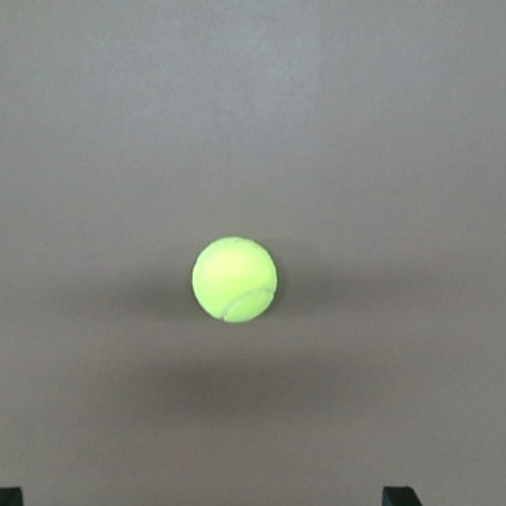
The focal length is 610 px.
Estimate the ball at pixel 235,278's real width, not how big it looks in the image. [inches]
roughly 2.6 inches
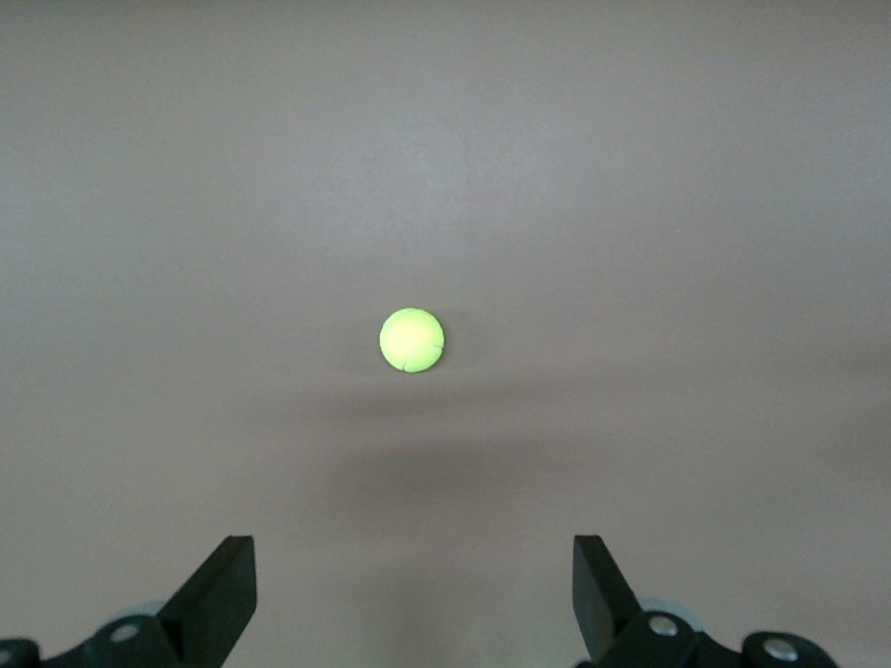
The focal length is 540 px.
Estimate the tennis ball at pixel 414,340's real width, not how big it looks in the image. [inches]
roughly 2.6 inches
